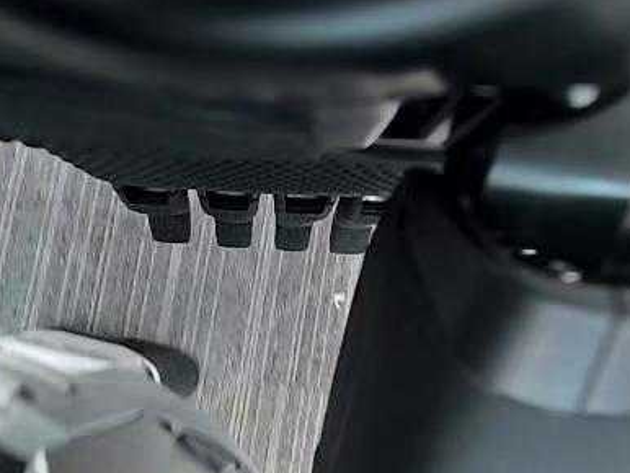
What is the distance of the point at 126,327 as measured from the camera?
565 millimetres

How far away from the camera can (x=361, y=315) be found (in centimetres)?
6.2

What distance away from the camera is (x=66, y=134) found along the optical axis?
62 millimetres

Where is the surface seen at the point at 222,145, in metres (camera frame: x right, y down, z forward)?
(-0.012, -0.011, 0.062)

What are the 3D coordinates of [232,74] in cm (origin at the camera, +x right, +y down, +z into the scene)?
(-0.8, -1.6, 4.9)

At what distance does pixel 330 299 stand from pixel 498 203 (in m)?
0.608

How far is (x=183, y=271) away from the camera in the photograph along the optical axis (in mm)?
597

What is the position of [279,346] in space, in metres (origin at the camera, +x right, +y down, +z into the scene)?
(-0.046, 0.144, 0.618)

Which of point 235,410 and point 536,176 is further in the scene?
point 235,410

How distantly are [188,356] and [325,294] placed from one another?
19.8 centimetres

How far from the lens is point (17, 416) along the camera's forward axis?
0.091 metres

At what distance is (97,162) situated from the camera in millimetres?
79

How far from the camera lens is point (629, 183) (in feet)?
0.160

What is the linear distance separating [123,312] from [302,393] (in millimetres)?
252

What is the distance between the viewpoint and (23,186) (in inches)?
21.96

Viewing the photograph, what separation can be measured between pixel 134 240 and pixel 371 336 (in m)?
0.577

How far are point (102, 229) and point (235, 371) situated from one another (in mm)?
241

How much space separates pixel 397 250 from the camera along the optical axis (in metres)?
0.054

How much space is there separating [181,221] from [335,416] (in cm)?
8.4

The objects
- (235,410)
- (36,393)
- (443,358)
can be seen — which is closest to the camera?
(443,358)

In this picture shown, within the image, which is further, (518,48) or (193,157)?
(193,157)

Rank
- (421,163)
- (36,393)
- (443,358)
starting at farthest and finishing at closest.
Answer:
(36,393) → (421,163) → (443,358)

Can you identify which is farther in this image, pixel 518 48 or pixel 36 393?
pixel 36 393
